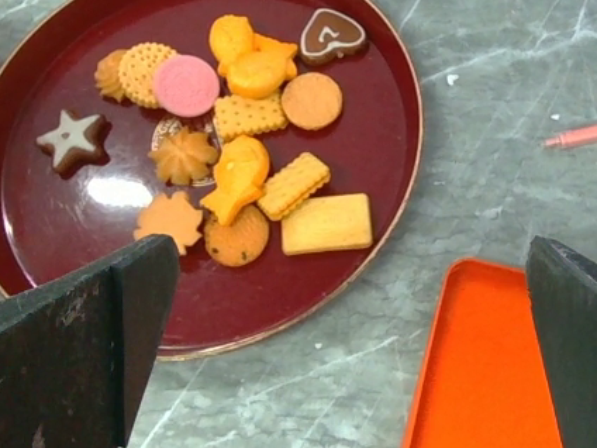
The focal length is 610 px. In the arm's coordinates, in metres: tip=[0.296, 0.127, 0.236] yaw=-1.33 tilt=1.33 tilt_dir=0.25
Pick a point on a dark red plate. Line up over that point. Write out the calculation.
Dark red plate: at (49, 223)
Going straight down, the gripper lands at: (392, 380)
Offset right in the image ≈ -0.224 m
Offset up in the image ≈ 0.099 m
Image right, in the arm's axes = (cos(yaw), sin(yaw)) = (cos(-1.33), sin(-1.33)) = (0.238, -0.971)
Image up, in the arm's axes = (-sin(yaw), cos(yaw)) = (0.971, 0.238)
Move = offset right × image right + offset up × image up = -0.224 × (0.238, -0.971) + 0.099 × (0.971, 0.238) = (0.043, 0.241) m
New position = tip + move = (0.296, 0.127) + (0.043, 0.241) = (0.339, 0.368) m
Length of the move = √(0.043² + 0.241²) = 0.245 m
Already lined up (within 0.02 m)? 0.245 ≥ 0.02, so no
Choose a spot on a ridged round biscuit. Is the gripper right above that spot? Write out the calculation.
Ridged round biscuit: at (145, 57)
Going straight down, the gripper lands at: (392, 380)
Offset right in the image ≈ -0.167 m
Offset up in the image ≈ 0.212 m
Image right, in the arm's axes = (cos(yaw), sin(yaw)) = (cos(-1.33), sin(-1.33)) = (0.238, -0.971)
Image up, in the arm's axes = (-sin(yaw), cos(yaw)) = (0.971, 0.238)
Move = offset right × image right + offset up × image up = -0.167 × (0.238, -0.971) + 0.212 × (0.971, 0.238) = (0.166, 0.213) m
New position = tip + move = (0.296, 0.127) + (0.166, 0.213) = (0.462, 0.340) m
Length of the move = √(0.166² + 0.213²) = 0.270 m
Lined up (within 0.02 m)? 0.270 ≥ 0.02, so no
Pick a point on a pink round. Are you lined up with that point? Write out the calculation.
Pink round: at (186, 85)
Going straight down, the gripper lands at: (392, 380)
Offset right in the image ≈ -0.138 m
Offset up in the image ≈ 0.192 m
Image right, in the arm's axes = (cos(yaw), sin(yaw)) = (cos(-1.33), sin(-1.33)) = (0.238, -0.971)
Image up, in the arm's axes = (-sin(yaw), cos(yaw)) = (0.971, 0.238)
Move = offset right × image right + offset up × image up = -0.138 × (0.238, -0.971) + 0.192 × (0.971, 0.238) = (0.154, 0.180) m
New position = tip + move = (0.296, 0.127) + (0.154, 0.180) = (0.450, 0.307) m
Length of the move = √(0.154² + 0.180²) = 0.237 m
Lined up (within 0.02 m)? 0.237 ≥ 0.02, so no
